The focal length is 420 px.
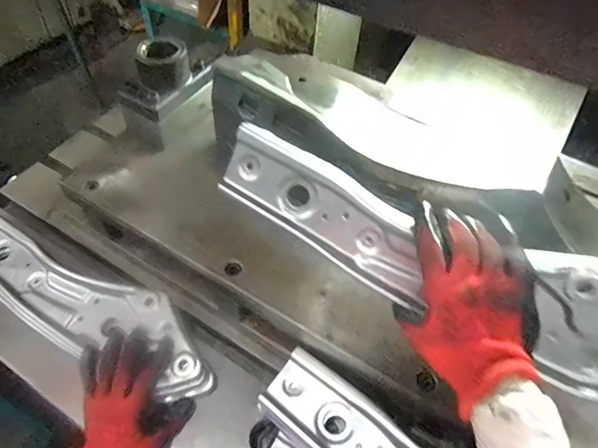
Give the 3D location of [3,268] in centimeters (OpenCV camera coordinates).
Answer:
(-44.3, 6.6, 61.2)

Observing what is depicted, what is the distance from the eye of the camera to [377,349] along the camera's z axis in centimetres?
47.4

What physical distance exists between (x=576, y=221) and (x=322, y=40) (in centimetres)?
66.4

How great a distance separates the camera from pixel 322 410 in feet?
1.564

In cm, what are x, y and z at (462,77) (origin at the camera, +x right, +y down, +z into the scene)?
(42.7, -38.5, 113.7)

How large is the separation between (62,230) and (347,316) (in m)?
0.497

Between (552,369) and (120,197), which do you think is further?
(120,197)

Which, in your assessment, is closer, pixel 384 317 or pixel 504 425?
pixel 504 425

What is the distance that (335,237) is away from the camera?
43.2cm

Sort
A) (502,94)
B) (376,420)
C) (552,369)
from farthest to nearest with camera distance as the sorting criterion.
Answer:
1. (502,94)
2. (376,420)
3. (552,369)

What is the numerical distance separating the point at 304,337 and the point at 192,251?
17.8cm

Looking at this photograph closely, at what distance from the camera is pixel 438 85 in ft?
3.678

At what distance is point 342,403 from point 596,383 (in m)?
0.238

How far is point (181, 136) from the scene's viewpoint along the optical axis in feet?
2.056

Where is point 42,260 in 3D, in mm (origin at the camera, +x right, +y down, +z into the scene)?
(-375, 53, 601)

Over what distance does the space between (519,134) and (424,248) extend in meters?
0.839

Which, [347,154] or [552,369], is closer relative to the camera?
[552,369]

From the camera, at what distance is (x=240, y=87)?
514mm

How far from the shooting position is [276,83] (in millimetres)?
530

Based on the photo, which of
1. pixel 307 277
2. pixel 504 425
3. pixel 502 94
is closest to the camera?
pixel 504 425

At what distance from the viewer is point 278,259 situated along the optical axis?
1.751ft

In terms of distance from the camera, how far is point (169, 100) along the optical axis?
591 millimetres

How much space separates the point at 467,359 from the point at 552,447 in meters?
0.072
